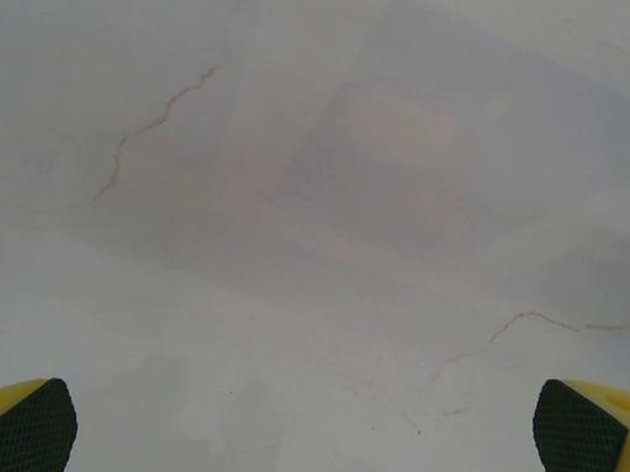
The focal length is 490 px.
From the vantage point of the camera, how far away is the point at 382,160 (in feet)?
0.860

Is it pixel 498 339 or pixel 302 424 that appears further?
pixel 498 339

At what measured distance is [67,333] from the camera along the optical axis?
0.632 ft

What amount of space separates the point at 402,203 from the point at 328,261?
54mm

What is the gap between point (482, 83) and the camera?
30.2cm

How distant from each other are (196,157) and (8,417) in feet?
0.557

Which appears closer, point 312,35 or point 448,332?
point 448,332

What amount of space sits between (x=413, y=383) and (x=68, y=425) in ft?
0.565

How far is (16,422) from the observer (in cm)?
7.6

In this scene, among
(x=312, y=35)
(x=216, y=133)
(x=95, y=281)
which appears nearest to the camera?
(x=95, y=281)

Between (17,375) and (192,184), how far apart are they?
0.106 m

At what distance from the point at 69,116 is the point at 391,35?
18.7cm

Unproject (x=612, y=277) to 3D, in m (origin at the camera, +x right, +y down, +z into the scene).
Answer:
(0.174, 0.024, 0.289)

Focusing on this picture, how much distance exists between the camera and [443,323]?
24.6cm

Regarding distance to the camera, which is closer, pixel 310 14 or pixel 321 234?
pixel 321 234

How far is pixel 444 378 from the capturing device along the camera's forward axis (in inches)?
9.38

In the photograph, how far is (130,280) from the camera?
206mm

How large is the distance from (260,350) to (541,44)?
10.93 inches

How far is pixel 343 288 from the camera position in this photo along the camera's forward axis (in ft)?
0.771

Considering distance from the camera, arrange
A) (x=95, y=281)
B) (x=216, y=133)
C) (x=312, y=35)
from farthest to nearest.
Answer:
(x=312, y=35) → (x=216, y=133) → (x=95, y=281)

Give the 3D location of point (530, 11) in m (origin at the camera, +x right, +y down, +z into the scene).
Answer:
(0.150, -0.156, 0.336)

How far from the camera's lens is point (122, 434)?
189 millimetres

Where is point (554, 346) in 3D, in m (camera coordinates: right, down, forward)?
(0.127, 0.059, 0.263)
